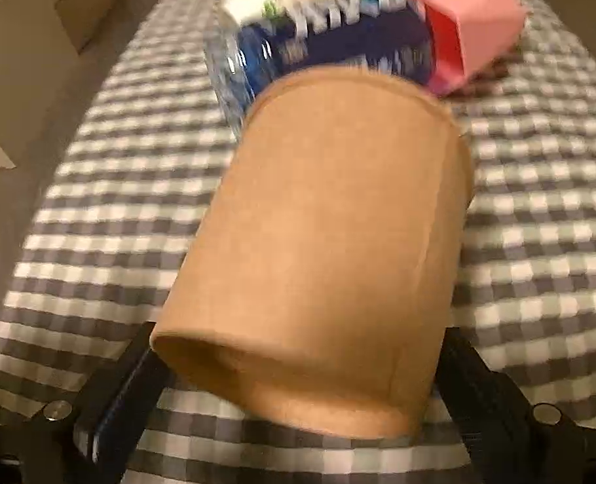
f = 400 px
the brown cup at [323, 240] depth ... 0.081 m.
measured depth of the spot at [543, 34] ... 0.249 m.
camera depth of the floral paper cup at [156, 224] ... Floral paper cup not found.
